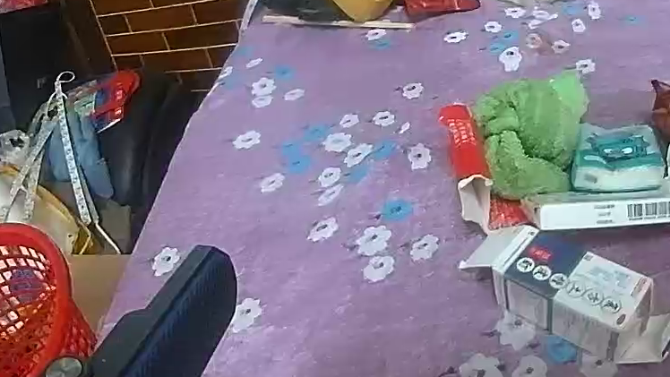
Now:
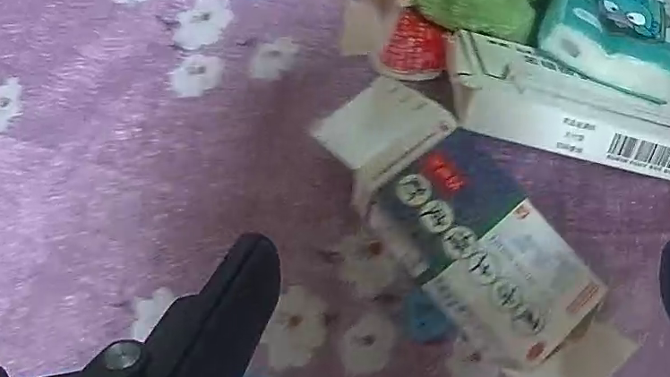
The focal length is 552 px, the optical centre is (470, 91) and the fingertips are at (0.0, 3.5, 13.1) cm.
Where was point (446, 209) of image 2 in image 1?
[546, 268]
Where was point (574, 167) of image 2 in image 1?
[612, 230]
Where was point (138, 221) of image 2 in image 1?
[363, 351]
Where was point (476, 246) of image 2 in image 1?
[568, 280]
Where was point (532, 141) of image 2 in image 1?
[582, 225]
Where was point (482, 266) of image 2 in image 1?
[574, 288]
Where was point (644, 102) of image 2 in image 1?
[646, 191]
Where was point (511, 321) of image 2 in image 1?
[601, 309]
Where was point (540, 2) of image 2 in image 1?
[568, 168]
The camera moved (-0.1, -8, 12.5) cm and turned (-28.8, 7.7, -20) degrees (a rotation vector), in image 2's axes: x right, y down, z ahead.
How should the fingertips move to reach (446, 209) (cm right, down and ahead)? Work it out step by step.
Match in image 1: (546, 268)
Lens distortion: small
Without the rotation = (546, 268) rotated by (28.8, -7.7, 20) degrees = (455, -10)
Disparity in y = -10 - 209 = -219 px
Pixels from centre = -10 - 91 = -101 px
Depth = (focal length × move down - pixels from centre × move ahead) / disparity = (552 × (-8) - (-101) × 12.5) / (-219) = (-4416 - (-1262.5)) / (-219) = -3153.5 / (-219) = 14.4 cm
Right of the camera = (x - centre x) × depth / focal length = (446 - 470) × 14.4 / 552 = -0.6 cm
Down from the camera = (y - centre y) × depth / focal length = (209 - 91) × 14.4 / 552 = 3.1 cm
From the fingertips = (right, down, depth) - fingertips = (-0.6, 3.1, 14.4) - (0.0, 3.5, 13.1) = (-0.6, -0.4, 1.3) cm
Is that point where the fingertips would close? maybe
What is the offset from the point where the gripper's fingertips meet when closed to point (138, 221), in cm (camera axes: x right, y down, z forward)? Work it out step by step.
Match in image 1: (363, 351)
Lens distortion: noticeable, but triangulation still works here
Without the rotation = (363, 351) rotated by (28.8, -7.7, 20) degrees = (262, 4)
Disparity in y = 4 - 221 = -217 px
Pixels from centre = 4 - 91 = -87 px
Depth = (focal length × move down - pixels from centre × move ahead) / disparity = (552 × (-8) - (-87) × 12.5) / (-217) = (-4416 - (-1087.5)) / (-217) = -3328.5 / (-217) = 15.3 cm
Right of the camera ≈ -10.9 cm
Down from the camera ≈ 4.3 cm
From the fingertips = (right, down, depth) - fingertips = (-10.9, 4.3, 15.3) - (0.0, 3.5, 13.1) = (-10.9, 0.8, 2.2) cm
Is that point where the fingertips would close? no
